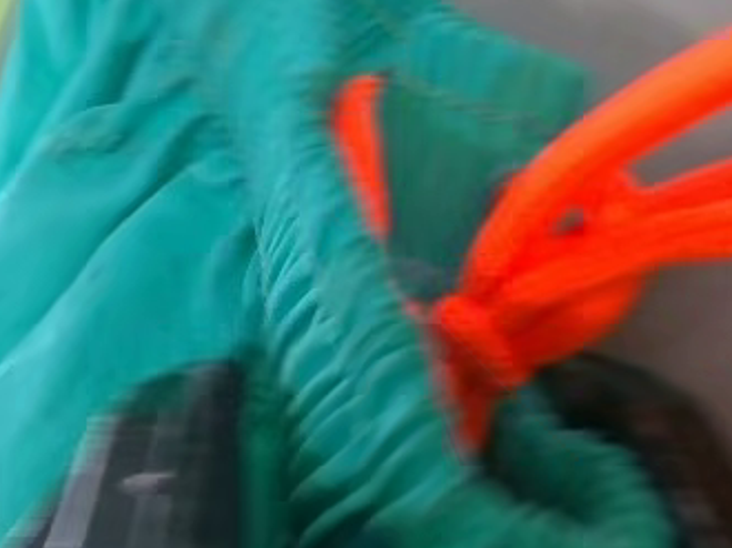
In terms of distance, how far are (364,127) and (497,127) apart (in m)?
0.01

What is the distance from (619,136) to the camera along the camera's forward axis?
2.88 inches

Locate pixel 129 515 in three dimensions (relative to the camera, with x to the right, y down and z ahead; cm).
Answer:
(-1.8, 1.8, 6.4)

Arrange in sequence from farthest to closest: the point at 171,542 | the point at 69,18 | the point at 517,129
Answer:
the point at 69,18
the point at 517,129
the point at 171,542

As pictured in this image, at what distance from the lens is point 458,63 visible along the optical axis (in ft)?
0.32

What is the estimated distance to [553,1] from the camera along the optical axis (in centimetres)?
11.2

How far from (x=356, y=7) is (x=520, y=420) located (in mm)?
52

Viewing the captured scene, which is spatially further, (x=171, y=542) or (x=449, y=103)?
(x=449, y=103)

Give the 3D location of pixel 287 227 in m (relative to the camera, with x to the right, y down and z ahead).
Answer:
(-0.008, -0.005, 0.085)

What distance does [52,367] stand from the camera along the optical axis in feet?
0.35

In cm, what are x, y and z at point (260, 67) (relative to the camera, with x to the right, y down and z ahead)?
(-1.2, -2.4, 10.0)

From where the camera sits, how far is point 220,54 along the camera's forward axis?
0.11 meters

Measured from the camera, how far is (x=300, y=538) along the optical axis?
73 mm

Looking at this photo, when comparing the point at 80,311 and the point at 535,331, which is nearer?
the point at 535,331

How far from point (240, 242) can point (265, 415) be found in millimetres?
28

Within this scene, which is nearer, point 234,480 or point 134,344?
point 234,480

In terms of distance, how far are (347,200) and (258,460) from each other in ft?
0.08

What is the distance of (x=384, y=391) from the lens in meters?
0.07

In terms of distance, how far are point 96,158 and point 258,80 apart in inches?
1.28

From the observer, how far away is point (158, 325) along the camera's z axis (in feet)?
0.34

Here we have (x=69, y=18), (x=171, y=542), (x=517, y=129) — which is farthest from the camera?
(x=69, y=18)

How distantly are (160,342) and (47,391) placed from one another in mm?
17

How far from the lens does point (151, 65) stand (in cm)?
11.8
